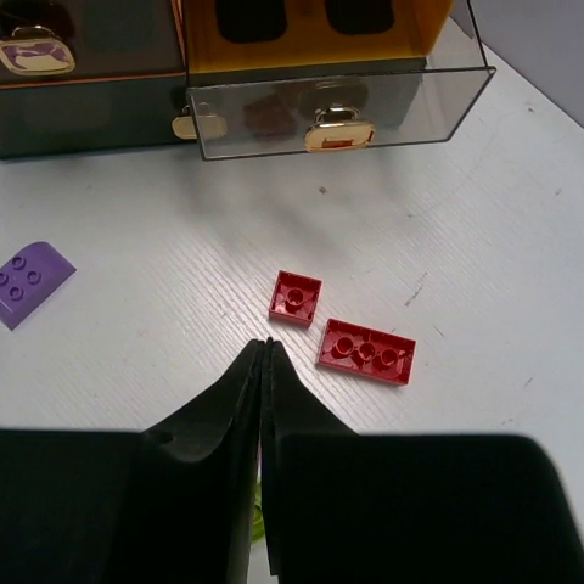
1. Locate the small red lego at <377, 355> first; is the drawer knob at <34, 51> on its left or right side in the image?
left
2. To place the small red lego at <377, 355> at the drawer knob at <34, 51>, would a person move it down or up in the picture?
up
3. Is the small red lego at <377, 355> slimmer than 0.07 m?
yes
